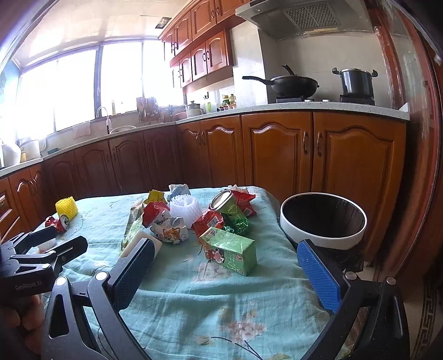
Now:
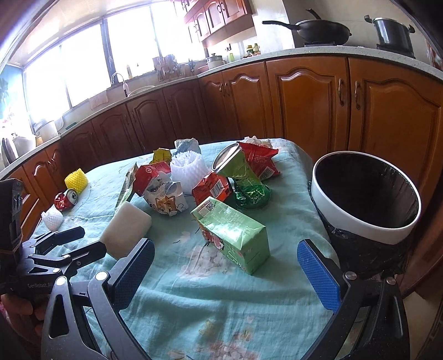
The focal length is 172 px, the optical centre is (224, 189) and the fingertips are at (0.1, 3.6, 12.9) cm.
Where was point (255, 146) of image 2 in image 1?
[238, 193]
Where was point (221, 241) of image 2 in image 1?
[223, 255]
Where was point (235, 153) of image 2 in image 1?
[229, 196]
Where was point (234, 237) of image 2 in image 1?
[235, 248]
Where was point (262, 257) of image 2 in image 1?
[252, 264]
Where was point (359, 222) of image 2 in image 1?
[319, 237]
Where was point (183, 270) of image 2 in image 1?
[195, 279]
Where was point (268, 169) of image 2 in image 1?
[247, 209]
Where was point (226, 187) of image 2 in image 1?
[221, 221]
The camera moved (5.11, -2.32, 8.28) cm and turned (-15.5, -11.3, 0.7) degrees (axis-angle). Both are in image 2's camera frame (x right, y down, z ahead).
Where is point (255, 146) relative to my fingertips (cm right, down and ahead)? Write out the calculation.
Same point in image 1: (238, 193)
Lens distortion: small
With the camera's turn undone = (238, 193) rotated by (15.5, 11.3, -0.7) degrees = (274, 144)
Shift in x = 274 − 255 = 19 px
Pixels from centre = 274 − 224 = 50 px
Depth = (focal length × move right − pixels from centre × move ahead) ÷ shift = (172 × 5.11 − 50 × 8.28) ÷ 19 = (878.92 − 414) ÷ 19 = 464.92 ÷ 19 = 24.5 cm
Right of the camera ≈ 4.5 cm
Down from the camera ≈ -6.3 cm
From the fingertips = (right, down, depth) − fingertips = (4.5, -6.3, 24.5) − (0.1, 3.6, 12.9) = (4.4, -9.9, 11.6) cm
Would the fingertips close on that exact spot? no
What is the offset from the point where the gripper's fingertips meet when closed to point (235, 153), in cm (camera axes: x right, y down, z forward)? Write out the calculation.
Same point in image 1: (229, 196)
Lens distortion: small
With the camera's turn undone = (229, 196) rotated by (15.5, 11.3, -0.7) degrees = (264, 148)
Shift in x = 264 − 235 = 29 px
Pixels from centre = 264 − 224 = 40 px
Depth = (focal length × move right − pixels from centre × move ahead) ÷ shift = (172 × 5.11 − 40 × 8.28) ÷ 29 = (878.92 − 331.2) ÷ 29 = 547.72 ÷ 29 = 18.9 cm
Right of the camera = (x − centre x) × depth ÷ focal length = (235 − 224) × 18.9 ÷ 172 = 1.2 cm
Down from the camera = (y − centre y) × depth ÷ focal length = (153 − 189) × 18.9 ÷ 172 = -4.0 cm
From the fingertips = (right, down, depth) − fingertips = (1.2, -4.0, 18.9) − (0.1, 3.6, 12.9) = (1.1, -7.6, 6.0) cm
Would the fingertips close on that exact spot? no
